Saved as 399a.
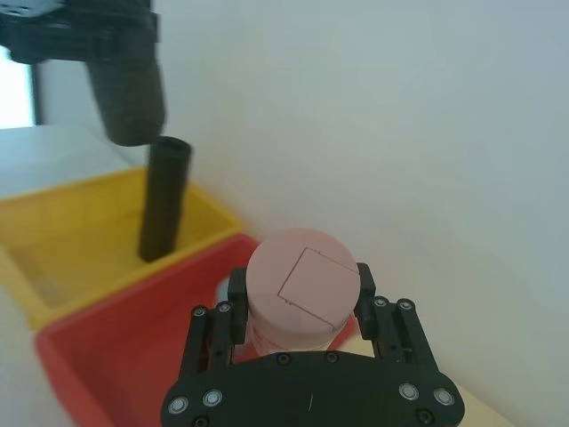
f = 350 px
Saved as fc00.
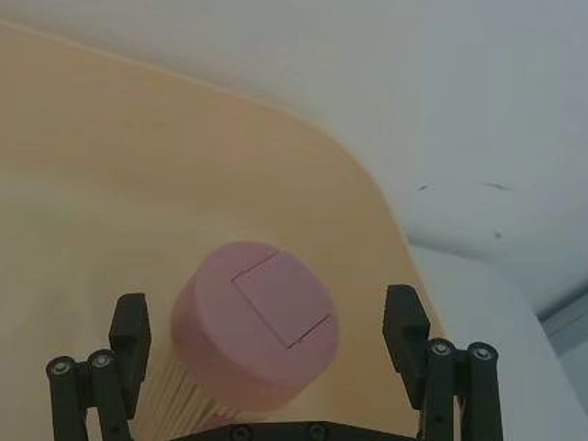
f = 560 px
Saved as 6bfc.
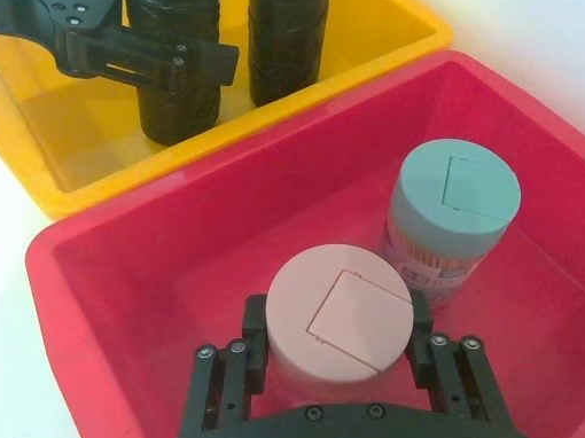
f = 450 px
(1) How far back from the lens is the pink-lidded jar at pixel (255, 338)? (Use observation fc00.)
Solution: 150 millimeters.
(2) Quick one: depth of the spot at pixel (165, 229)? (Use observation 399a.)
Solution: 408 millimeters.
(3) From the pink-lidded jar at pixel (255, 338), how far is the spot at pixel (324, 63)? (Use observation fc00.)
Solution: 147 millimeters.
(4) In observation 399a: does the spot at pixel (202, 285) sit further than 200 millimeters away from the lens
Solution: Yes.
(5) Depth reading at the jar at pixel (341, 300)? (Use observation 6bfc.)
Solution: 154 millimeters.
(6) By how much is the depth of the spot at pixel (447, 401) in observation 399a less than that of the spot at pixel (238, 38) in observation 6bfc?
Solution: 248 millimeters.
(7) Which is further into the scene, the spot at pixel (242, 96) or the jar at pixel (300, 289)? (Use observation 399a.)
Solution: The spot at pixel (242, 96).
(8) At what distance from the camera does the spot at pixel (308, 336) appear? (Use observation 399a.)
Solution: 146 millimeters.
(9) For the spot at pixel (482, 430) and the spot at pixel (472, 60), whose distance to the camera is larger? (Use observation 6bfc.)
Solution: The spot at pixel (472, 60).
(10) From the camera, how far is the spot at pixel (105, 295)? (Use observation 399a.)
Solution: 308 millimeters.
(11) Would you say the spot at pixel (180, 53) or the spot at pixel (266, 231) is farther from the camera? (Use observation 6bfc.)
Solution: The spot at pixel (266, 231).
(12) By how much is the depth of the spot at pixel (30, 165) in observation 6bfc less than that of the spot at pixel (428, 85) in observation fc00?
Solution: 74 millimeters.
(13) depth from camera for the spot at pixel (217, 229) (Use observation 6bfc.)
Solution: 230 millimeters.
